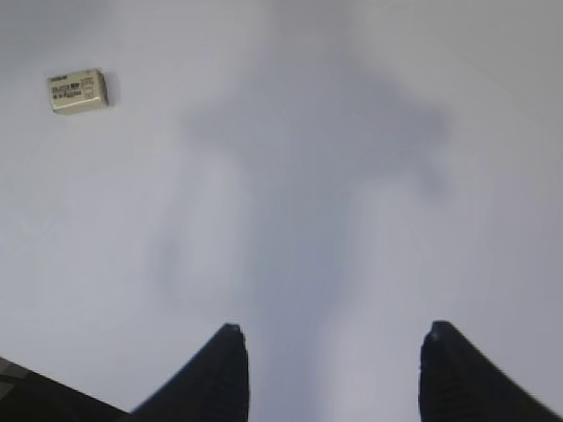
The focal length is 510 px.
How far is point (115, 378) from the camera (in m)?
0.335
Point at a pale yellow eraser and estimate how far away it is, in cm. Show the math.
Position in the image: (79, 91)
Edge pixels: (50, 97), (105, 87)
Apparent size = √((105 − 50)² + (97 − 87)²) = 56 px
True size ≈ 3.4 cm
Distance = focal length × true size ÷ apparent size = 510 × 3.4 ÷ 56 = 31.0 cm
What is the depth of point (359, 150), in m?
0.336
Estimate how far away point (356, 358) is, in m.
0.333
